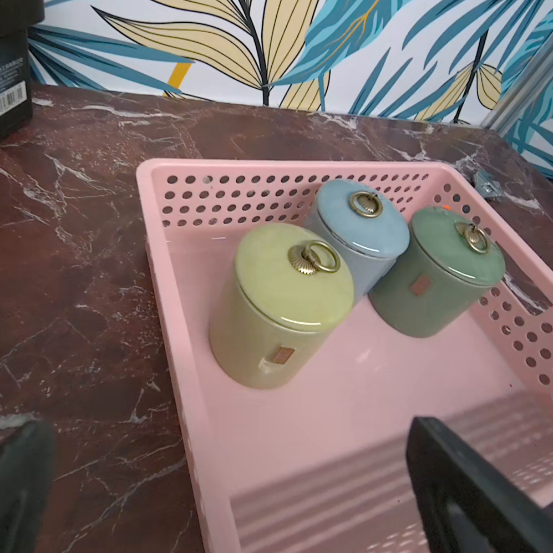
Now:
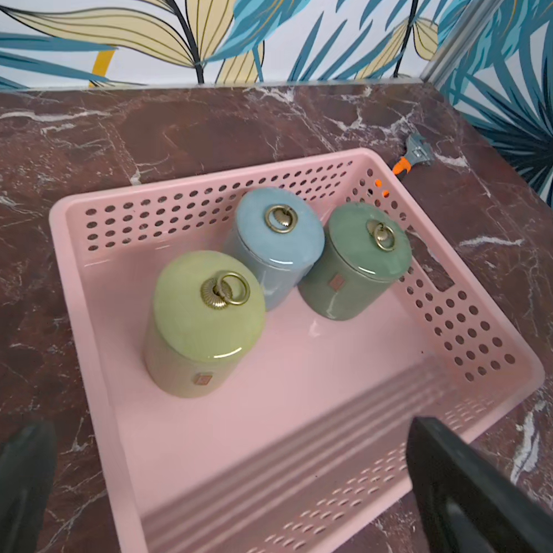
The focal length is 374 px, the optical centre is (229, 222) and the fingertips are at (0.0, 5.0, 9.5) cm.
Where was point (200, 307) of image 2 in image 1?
[287, 270]
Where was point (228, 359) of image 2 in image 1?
[311, 336]
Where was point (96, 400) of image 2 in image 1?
[180, 354]
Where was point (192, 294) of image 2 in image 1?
[278, 258]
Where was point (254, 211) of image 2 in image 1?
[337, 195]
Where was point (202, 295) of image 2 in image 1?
[289, 259]
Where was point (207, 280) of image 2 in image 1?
[294, 246]
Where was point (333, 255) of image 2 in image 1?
[418, 254]
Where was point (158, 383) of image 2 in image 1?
[224, 368]
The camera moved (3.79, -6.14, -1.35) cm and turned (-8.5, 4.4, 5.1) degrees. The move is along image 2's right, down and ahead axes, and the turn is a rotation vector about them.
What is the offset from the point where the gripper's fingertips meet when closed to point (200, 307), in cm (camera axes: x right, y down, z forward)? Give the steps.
Match in image 1: (287, 270)
Lens distortion: small
Without the rotation = (287, 270) rotated by (8.5, -4.4, -5.1) degrees = (259, 210)
Parallax in y = 210 − 307 = -97 px
Pixels from centre = 210 − 222 = -12 px
Depth = (focal length × move down − pixels from centre × move ahead) / parallax = (374 × (-6.14) − (-12) × (-1.35)) / (-97) = (-2296.36 − 16.2) / (-97) = -2312.56 / (-97) = 23.8 cm
Right of the camera ≈ -1.9 cm
Down from the camera ≈ 5.1 cm
From the fingertips = (right, down, depth) − fingertips = (-1.9, 5.1, 23.8) − (0.0, 5.0, 9.5) = (-1.9, 0.1, 14.3) cm
Would the fingertips close on that exact spot? no
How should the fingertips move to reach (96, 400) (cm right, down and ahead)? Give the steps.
Match in image 1: (180, 354)
Lens distortion: small
Without the rotation = (180, 354) rotated by (8.5, -4.4, -5.1) degrees = (162, 300)
Parallax in y = 300 − 400 = -100 px
Pixels from centre = 300 − 222 = 78 px
Depth = (focal length × move down − pixels from centre × move ahead) / parallax = (374 × (-6.14) − 78 × (-1.35)) / (-100) = (-2296.36 − (-105.3)) / (-100) = -2191.06 / (-100) = 21.9 cm
Right of the camera ≈ -7.8 cm
Down from the camera ≈ 9.9 cm
From the fingertips = (right, down, depth) − fingertips = (-7.8, 9.9, 21.9) − (0.0, 5.0, 9.5) = (-7.8, 4.9, 12.4) cm
Would the fingertips close on that exact spot? no
